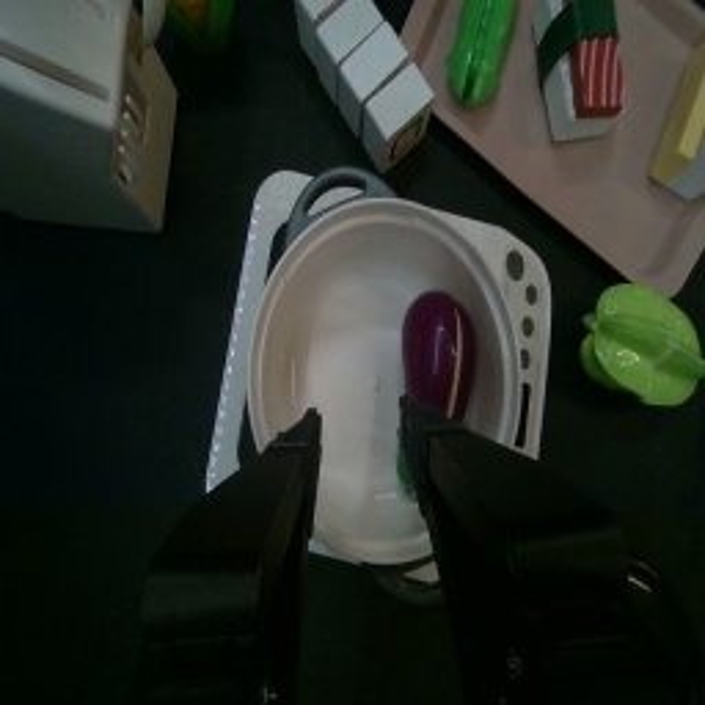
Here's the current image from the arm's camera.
I'd like the distance from the camera to the spot at (491, 111). Answer: Around 0.276 metres
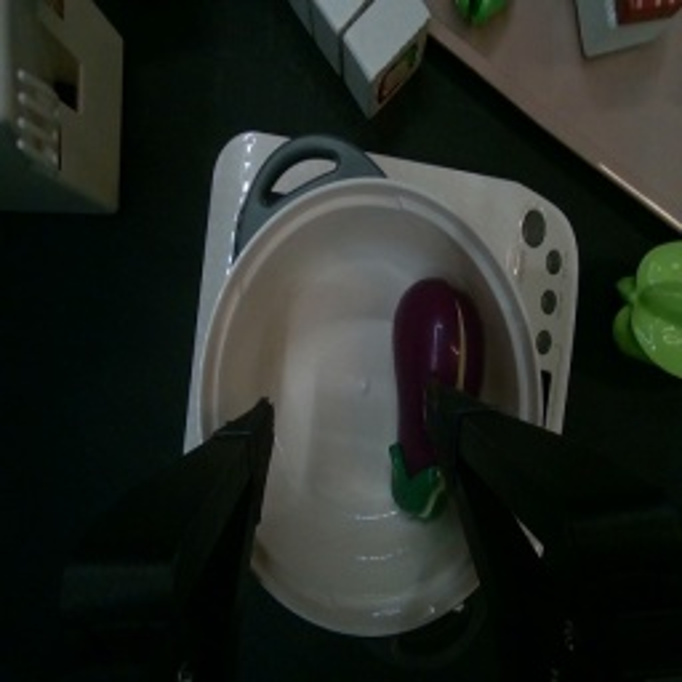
I'd like the distance from the camera to the white pot near (321, 321). Answer: Around 0.189 metres
